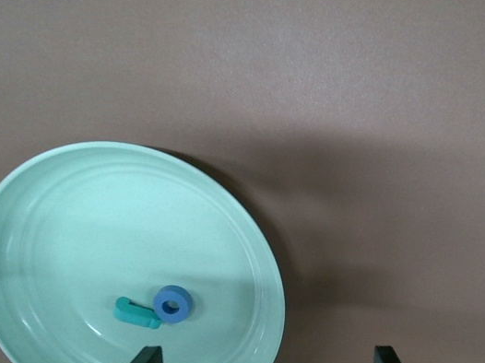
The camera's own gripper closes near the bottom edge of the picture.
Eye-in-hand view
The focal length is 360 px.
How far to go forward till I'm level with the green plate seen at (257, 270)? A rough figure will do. approx. 6 cm
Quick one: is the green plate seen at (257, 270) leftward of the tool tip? yep
